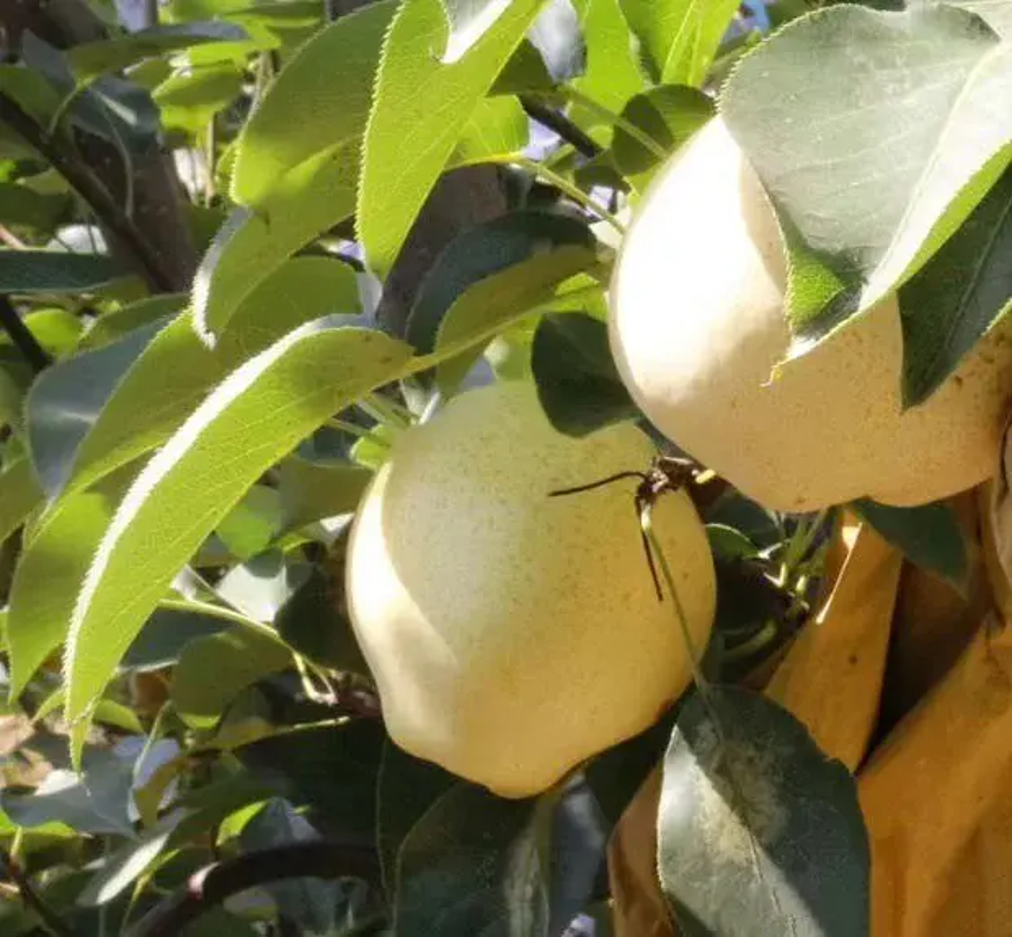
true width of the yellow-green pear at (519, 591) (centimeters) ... 8
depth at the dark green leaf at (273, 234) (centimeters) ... 51
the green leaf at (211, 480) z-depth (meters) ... 0.48
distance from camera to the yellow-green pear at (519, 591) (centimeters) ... 51
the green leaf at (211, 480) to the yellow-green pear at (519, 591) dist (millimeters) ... 71
